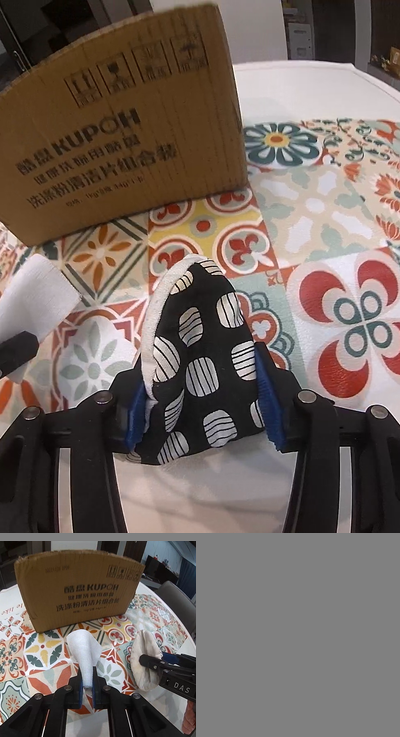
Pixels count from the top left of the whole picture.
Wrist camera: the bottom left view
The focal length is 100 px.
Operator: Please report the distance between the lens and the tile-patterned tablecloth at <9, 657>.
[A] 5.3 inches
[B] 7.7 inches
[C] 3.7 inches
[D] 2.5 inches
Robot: [A] 5.3 inches
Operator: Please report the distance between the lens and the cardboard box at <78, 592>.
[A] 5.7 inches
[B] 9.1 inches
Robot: [A] 5.7 inches
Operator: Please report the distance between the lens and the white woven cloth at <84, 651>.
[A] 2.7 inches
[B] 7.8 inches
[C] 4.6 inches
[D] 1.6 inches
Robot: [C] 4.6 inches
